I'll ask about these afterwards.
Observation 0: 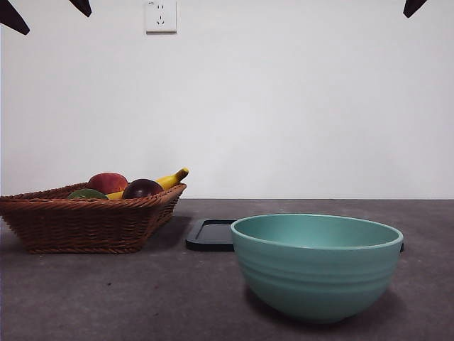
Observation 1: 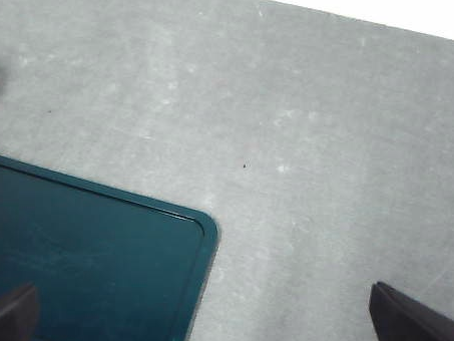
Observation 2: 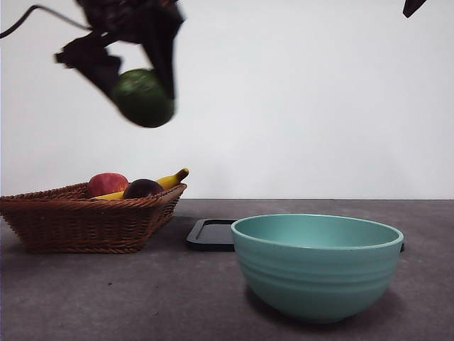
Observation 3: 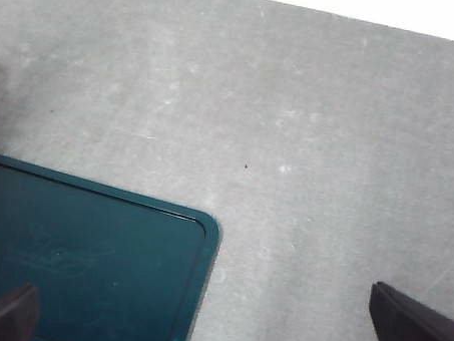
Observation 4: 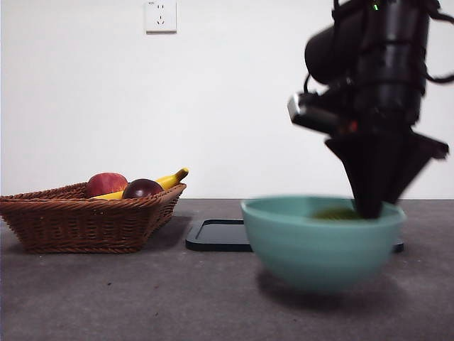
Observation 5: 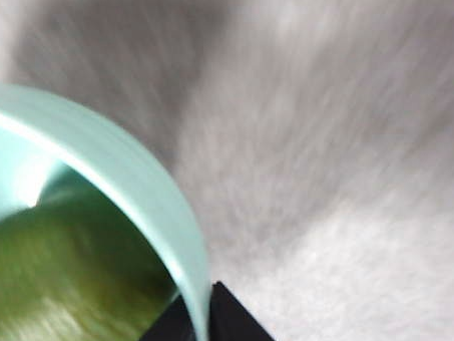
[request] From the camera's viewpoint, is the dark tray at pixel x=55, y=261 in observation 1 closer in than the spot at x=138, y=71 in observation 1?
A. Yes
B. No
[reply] A
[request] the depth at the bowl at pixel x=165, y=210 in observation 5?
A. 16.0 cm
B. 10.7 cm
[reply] B
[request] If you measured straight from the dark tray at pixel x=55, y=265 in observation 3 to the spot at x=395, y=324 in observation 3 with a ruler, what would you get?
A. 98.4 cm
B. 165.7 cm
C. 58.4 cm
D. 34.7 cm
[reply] D
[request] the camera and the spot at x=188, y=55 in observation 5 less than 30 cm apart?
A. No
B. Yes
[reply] B
